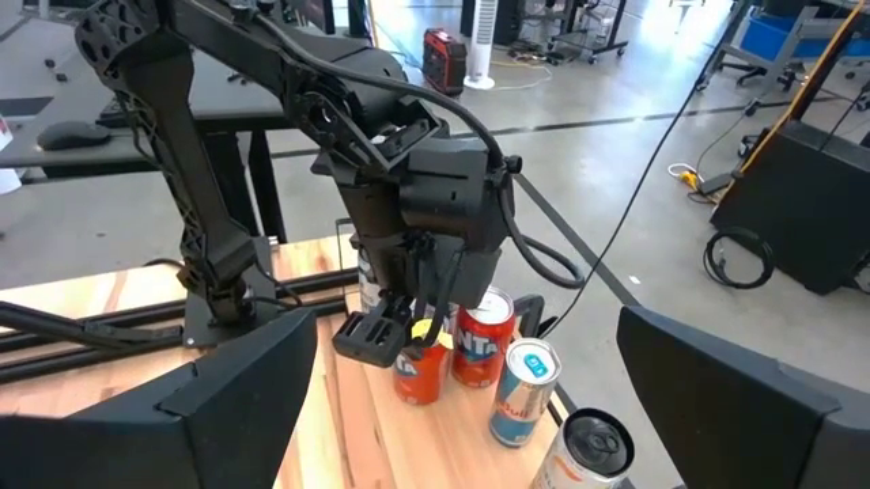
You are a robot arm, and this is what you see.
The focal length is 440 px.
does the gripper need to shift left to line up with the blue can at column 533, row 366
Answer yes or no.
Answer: No.
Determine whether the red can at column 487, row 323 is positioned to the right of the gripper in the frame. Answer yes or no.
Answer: Yes.
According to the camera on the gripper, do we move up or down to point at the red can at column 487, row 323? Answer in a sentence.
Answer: As shown by the wrist cam, the gripper reaches the red can at column 487, row 323 in aim by moving down.
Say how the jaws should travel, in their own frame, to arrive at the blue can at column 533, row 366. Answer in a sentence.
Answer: It's 9 centimetres to the right, 20 centimetres down and 25 centimetres forward.
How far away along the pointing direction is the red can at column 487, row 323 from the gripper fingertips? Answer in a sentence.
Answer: The red can at column 487, row 323 lies ahead of the gripper tips, along the gripper axis, by 31 centimetres.
